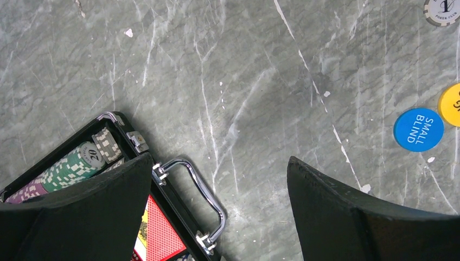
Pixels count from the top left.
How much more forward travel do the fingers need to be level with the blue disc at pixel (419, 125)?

About 9.3 cm.

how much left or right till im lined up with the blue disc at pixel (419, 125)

Right 22.1 cm.

